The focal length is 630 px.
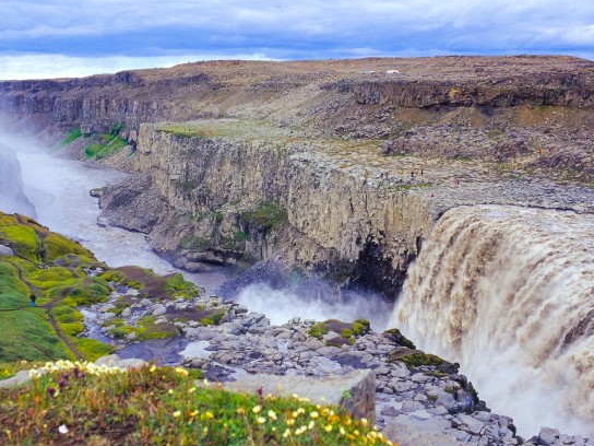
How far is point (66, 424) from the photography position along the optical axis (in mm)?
10641

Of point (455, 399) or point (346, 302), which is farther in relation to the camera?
point (346, 302)

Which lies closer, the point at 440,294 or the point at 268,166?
the point at 440,294

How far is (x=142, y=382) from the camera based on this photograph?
11.8 metres

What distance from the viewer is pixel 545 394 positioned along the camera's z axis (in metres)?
23.1

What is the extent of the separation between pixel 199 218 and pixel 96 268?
1994 cm

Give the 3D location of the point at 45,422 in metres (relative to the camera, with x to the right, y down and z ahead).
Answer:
(-4.31, 3.41, 10.65)

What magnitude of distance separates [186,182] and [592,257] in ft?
181

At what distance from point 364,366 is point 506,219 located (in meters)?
11.6

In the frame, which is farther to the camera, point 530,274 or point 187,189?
point 187,189

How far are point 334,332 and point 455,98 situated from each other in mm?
32141

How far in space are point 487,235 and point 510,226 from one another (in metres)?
1.20

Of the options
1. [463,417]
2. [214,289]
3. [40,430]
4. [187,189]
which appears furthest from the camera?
[187,189]

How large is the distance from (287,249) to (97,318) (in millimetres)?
21530

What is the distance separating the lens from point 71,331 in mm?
35184

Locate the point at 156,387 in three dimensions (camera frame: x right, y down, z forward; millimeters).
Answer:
(-2643, 3094, 11758)

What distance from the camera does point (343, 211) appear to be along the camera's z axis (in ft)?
159

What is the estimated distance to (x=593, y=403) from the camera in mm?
20810

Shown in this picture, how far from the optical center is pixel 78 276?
4768 cm

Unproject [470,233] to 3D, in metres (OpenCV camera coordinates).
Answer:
(9.32, 0.56, 33.95)

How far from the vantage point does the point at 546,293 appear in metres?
26.6

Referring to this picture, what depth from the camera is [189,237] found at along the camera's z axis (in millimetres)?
68366

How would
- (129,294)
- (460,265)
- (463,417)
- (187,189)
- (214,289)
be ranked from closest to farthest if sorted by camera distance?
(463,417) → (460,265) → (129,294) → (214,289) → (187,189)
